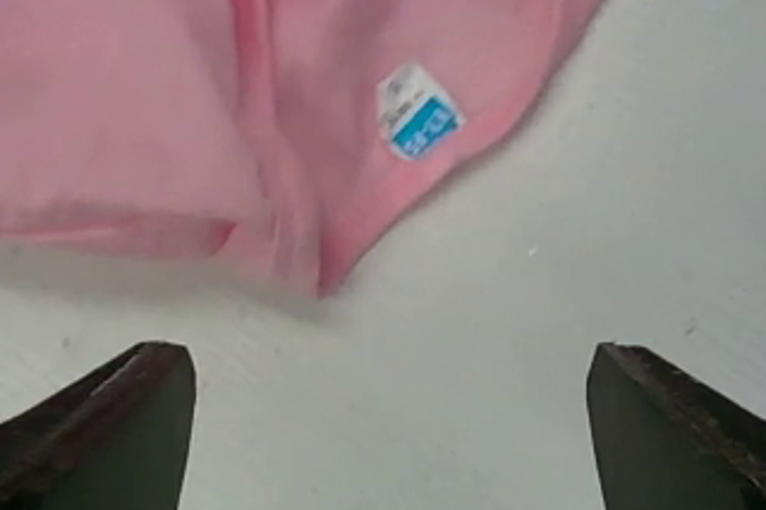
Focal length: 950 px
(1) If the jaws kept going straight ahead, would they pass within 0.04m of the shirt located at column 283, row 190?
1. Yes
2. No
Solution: 2
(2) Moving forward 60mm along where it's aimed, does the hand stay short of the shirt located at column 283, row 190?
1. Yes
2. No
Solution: 1
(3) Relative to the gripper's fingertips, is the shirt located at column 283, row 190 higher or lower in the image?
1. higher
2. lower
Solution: 1
